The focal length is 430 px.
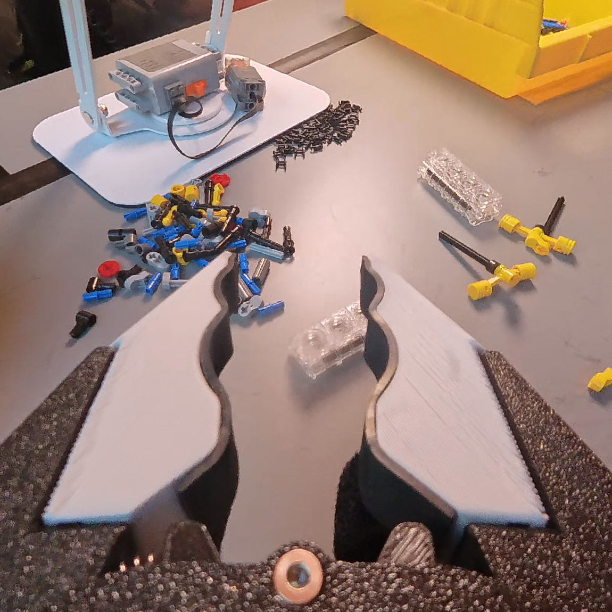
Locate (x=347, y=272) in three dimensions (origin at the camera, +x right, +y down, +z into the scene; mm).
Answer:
(26, -21, 266)

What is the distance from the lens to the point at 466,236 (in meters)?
0.286

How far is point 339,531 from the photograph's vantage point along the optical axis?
0.576 feet

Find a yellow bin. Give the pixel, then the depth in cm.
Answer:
[486,15], 36.7 cm

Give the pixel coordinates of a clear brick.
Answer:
(329,338)

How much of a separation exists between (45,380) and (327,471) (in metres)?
0.150

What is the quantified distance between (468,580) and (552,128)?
1.361 ft

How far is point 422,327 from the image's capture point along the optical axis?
102 mm

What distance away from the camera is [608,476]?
0.068m

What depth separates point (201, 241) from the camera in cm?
27.0

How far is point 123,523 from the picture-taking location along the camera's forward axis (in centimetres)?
6.2

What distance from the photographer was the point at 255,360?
22.7 centimetres

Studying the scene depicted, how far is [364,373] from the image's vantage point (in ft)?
0.724

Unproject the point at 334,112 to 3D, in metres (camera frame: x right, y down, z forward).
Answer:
(0.026, -0.173, 0.384)

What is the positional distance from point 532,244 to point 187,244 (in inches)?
8.59
